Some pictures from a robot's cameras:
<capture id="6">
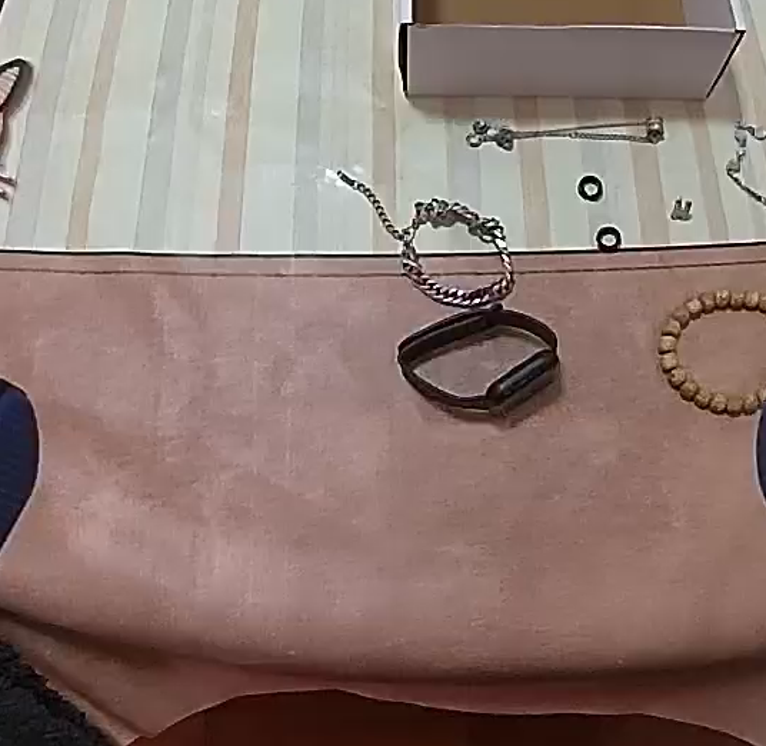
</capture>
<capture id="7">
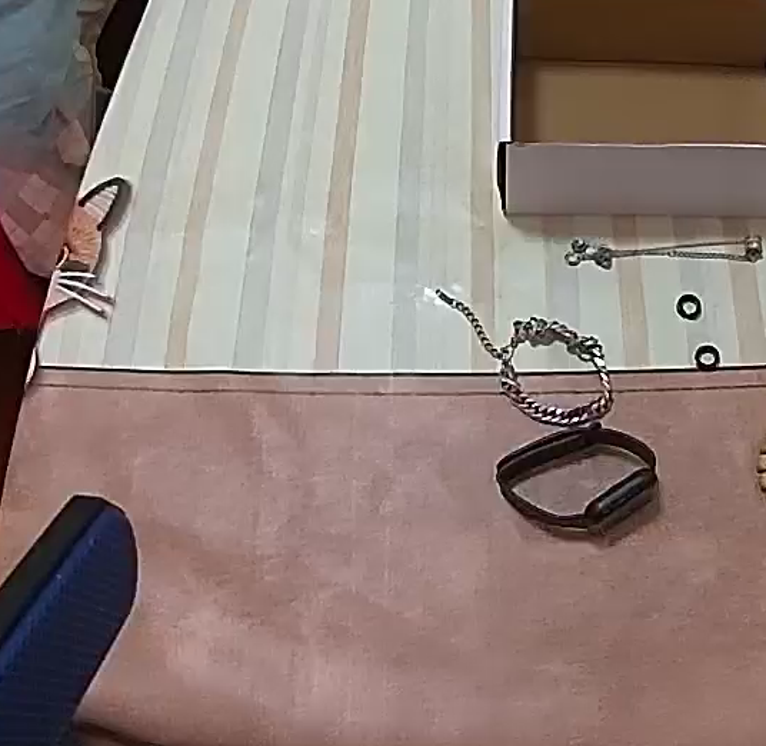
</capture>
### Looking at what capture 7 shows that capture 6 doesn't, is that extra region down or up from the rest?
up

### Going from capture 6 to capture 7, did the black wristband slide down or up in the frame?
down

